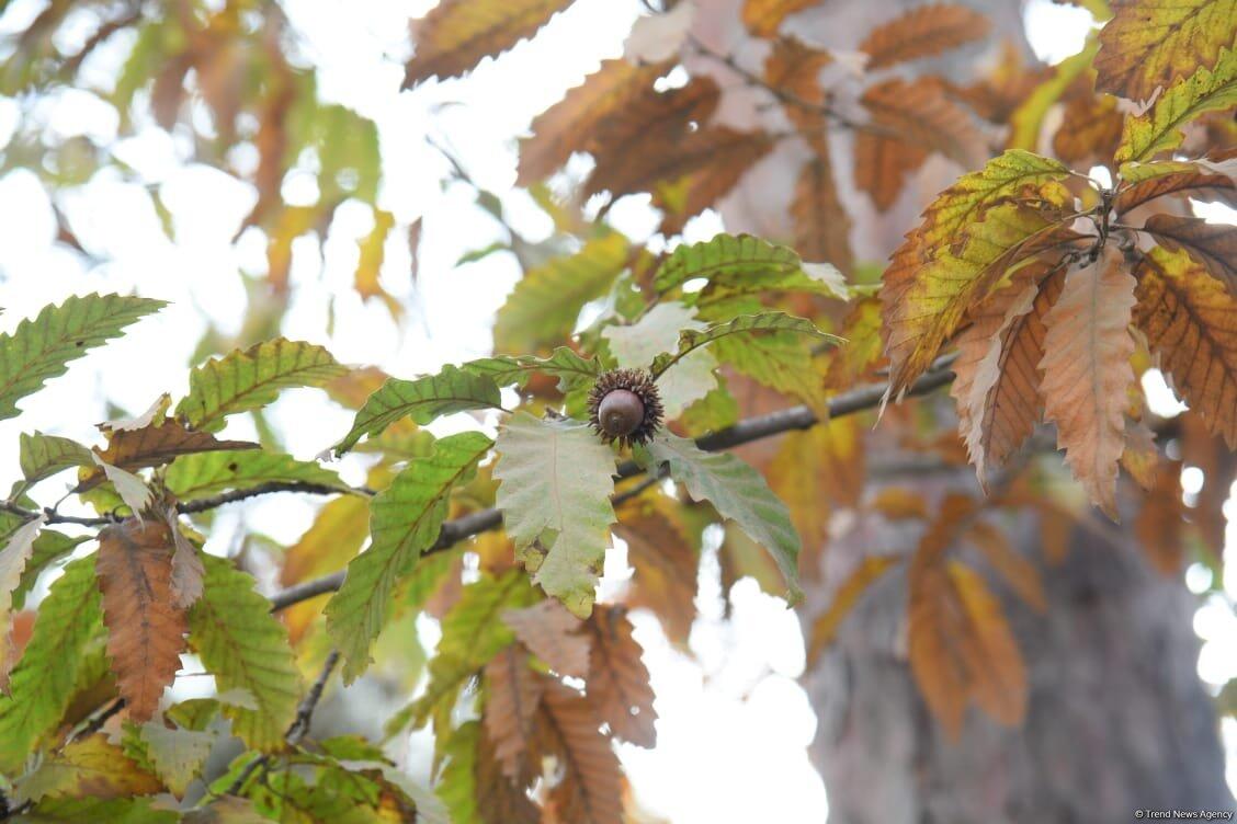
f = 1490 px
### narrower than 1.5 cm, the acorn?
no

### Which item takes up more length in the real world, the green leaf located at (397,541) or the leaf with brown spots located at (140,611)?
green leaf

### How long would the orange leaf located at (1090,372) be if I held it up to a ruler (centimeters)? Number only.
9.1

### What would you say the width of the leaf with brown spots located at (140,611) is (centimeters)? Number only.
3.1

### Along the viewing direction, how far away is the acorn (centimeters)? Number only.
55.4

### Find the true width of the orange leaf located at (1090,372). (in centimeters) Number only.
3.3

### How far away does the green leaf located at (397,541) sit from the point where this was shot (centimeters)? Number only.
58.0

